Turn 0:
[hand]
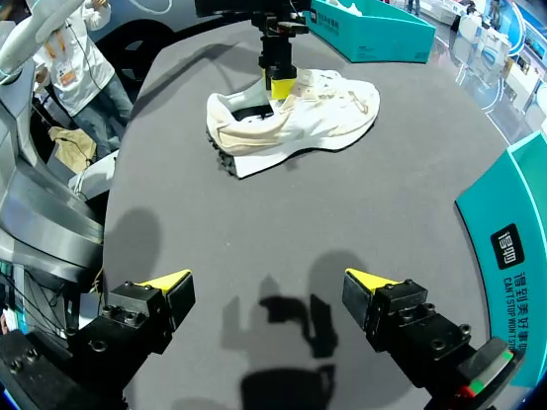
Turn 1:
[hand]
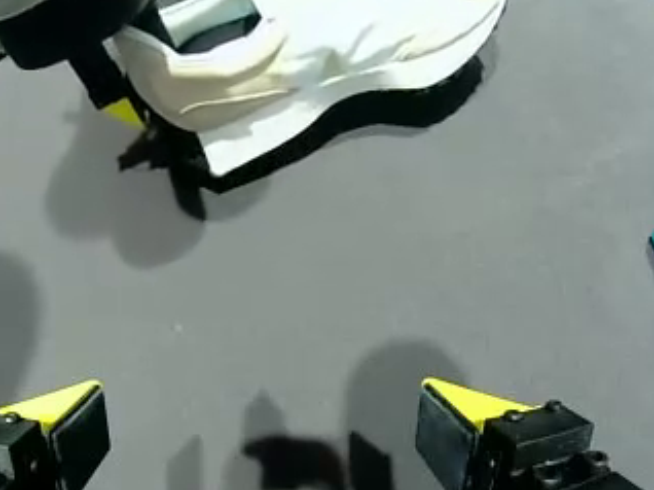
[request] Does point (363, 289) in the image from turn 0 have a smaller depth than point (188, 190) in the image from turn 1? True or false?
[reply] True
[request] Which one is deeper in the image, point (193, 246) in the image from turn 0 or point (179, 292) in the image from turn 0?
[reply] Point (193, 246) in the image from turn 0
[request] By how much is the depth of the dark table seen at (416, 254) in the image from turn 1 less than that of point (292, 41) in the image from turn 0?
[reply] 22 cm
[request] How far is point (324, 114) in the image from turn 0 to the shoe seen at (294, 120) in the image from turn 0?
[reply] 5 cm
